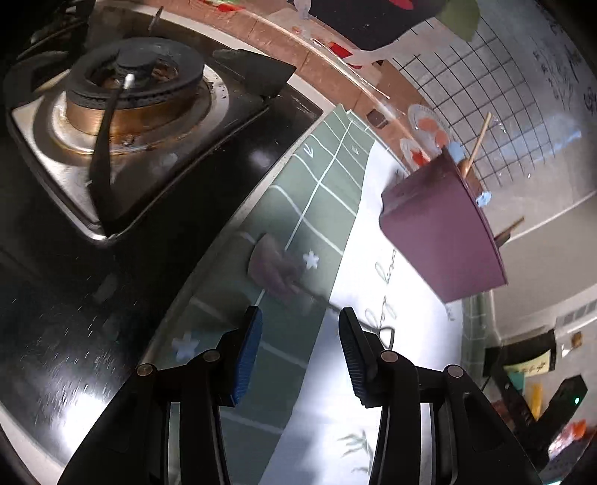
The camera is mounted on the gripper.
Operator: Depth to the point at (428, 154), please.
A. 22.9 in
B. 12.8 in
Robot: B
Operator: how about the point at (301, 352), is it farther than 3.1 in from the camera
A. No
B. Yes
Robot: B
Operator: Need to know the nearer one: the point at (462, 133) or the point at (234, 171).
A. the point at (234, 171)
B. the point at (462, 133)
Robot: A
